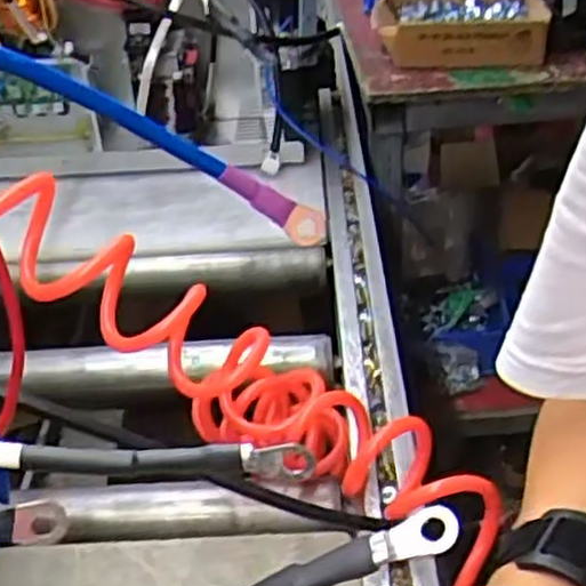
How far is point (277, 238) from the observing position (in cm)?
75.4

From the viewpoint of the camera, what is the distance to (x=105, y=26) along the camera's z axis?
3.093ft

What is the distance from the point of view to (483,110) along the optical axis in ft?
3.108

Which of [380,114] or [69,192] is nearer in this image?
[69,192]

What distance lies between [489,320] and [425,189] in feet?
1.384

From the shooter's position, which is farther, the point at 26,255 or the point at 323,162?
the point at 323,162

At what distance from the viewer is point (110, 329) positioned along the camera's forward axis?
1.479ft

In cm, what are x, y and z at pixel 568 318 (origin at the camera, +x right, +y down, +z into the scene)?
(11.3, 1.0, 34.9)

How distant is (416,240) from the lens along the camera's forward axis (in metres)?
1.312

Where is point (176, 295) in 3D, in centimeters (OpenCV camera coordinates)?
(-10.4, 0.2, 75.5)

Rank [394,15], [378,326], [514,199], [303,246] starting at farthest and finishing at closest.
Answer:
1. [514,199]
2. [394,15]
3. [303,246]
4. [378,326]

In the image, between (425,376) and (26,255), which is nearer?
(26,255)

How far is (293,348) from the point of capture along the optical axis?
0.632 m

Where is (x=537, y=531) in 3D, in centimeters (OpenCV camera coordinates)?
(10.2, 9.9, 35.5)

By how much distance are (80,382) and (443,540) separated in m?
0.490

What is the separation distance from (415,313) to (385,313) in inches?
25.98

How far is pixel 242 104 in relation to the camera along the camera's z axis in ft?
3.181

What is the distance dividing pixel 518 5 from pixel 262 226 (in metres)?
0.546

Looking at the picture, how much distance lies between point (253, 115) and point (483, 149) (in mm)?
650

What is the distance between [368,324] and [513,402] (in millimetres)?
663

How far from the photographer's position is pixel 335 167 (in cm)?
84.1

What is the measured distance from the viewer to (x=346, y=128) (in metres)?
0.984

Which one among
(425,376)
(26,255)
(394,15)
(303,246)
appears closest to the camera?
(26,255)
